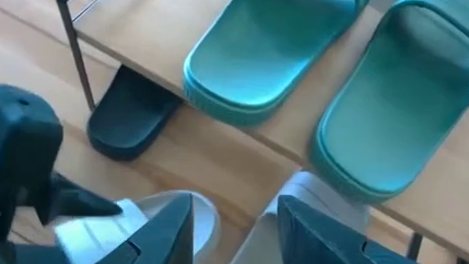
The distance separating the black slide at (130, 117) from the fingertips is 32.6 centimeters.
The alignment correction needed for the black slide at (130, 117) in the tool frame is 10.4 centimeters to the left and 5.4 centimeters down.
